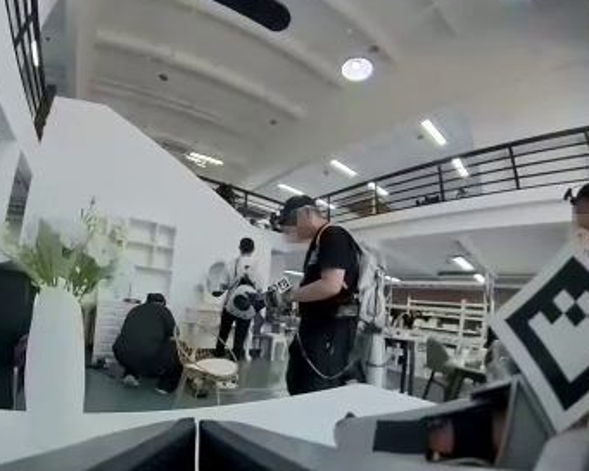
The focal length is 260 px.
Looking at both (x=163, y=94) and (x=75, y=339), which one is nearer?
(x=75, y=339)

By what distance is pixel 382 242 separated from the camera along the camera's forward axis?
5.84 m

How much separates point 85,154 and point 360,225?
17.546ft

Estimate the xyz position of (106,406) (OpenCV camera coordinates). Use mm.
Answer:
(-1404, 1348, 1388)

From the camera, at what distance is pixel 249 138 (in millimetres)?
9038

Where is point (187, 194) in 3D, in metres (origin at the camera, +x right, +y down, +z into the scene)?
(-1.663, -0.722, 4.001)

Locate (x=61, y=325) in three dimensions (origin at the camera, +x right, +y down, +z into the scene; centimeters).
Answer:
(-25.4, 9.4, 19.9)

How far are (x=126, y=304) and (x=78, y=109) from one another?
10.397 ft

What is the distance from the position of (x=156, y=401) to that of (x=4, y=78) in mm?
3289

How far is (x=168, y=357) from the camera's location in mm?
1971

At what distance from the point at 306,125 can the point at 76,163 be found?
6775 millimetres

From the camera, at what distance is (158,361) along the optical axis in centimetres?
192.0

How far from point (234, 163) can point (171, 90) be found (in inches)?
158.48

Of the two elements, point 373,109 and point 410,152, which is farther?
point 410,152

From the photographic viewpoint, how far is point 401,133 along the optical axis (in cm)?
754.0

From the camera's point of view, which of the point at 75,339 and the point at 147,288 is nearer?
the point at 75,339

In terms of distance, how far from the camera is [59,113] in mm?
2812

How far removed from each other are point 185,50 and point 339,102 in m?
4.17

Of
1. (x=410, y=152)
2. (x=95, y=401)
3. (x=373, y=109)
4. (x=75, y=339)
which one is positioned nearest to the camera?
(x=75, y=339)

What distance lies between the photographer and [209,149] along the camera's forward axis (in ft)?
30.63

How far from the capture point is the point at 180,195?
12.786 ft

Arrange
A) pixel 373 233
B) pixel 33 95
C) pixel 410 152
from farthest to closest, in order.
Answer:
pixel 410 152 > pixel 373 233 > pixel 33 95

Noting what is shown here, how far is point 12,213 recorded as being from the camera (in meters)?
3.26
